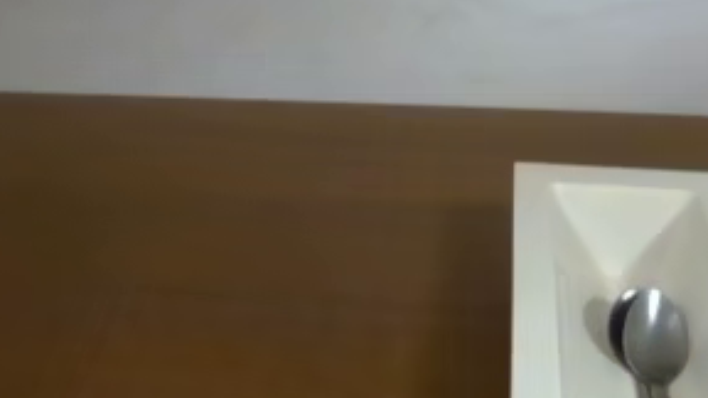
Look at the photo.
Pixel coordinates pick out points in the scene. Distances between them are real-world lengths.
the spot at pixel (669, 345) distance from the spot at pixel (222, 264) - 24 cm.
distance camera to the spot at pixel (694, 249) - 39 cm.
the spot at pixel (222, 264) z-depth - 45 cm.
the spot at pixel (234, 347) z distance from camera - 38 cm.
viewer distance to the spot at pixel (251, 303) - 41 cm.
